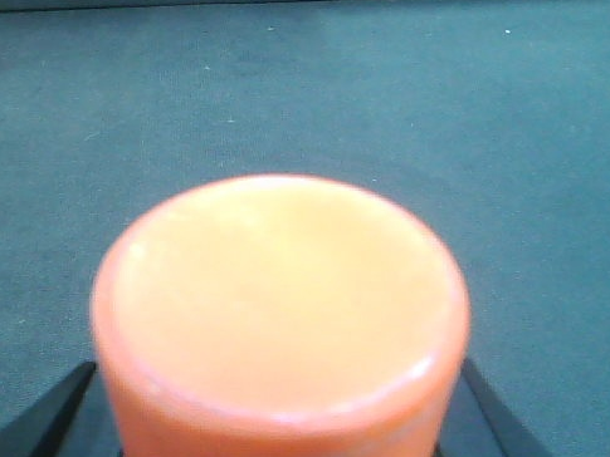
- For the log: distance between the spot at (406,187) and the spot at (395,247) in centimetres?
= 50.5
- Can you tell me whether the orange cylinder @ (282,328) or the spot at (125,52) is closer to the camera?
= orange cylinder @ (282,328)
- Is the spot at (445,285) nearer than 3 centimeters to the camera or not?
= No.
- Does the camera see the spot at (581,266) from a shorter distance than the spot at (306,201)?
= No.
